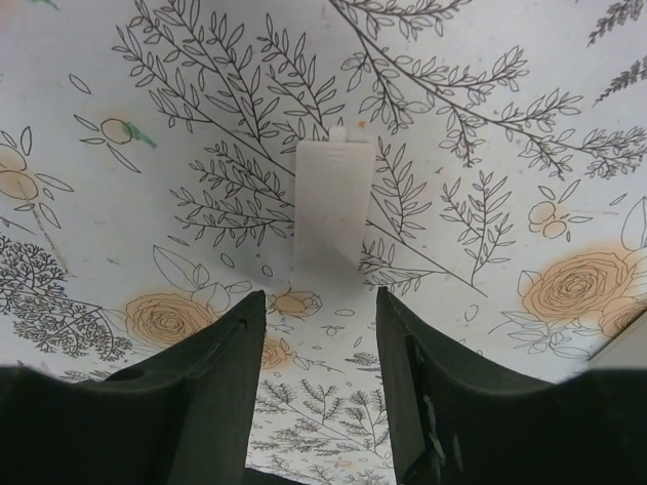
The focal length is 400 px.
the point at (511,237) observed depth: 5.8 inches.
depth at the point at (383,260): 6.0 inches.
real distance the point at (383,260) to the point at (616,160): 3.2 inches.
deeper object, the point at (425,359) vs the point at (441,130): The point at (441,130).
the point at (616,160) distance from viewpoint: 5.0 inches.
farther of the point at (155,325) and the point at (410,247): The point at (155,325).
